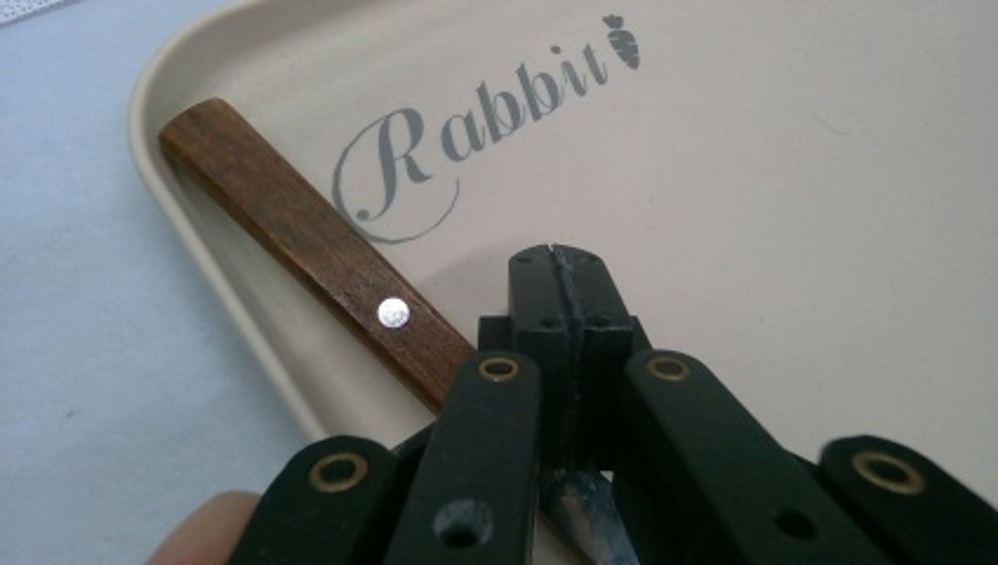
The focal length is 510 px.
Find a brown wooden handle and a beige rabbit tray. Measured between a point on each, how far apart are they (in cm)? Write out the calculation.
Brown wooden handle: at (293, 236), depth: about 10.3 cm
Beige rabbit tray: at (763, 177), depth: about 14.0 cm
Gap in the image plane: about 11.6 cm
Depth gap = 14.0 - 10.3 = 3.7 cm
Total distance = sqrt(gap in the image plane^2 + depth gap^2) = sqrt(11.6^2 + 3.7^2) = 12.2 cm
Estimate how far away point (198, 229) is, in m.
0.103
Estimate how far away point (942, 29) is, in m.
0.176
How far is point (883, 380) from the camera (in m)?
0.124
